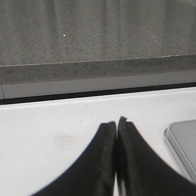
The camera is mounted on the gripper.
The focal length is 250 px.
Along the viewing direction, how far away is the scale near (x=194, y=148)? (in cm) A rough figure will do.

42

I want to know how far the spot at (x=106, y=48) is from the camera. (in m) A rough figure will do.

0.60

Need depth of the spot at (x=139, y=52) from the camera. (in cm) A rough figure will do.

58

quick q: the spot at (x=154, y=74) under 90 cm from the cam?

Yes

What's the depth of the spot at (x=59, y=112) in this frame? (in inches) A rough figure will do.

22

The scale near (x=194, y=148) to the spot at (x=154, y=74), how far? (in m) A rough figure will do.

0.23

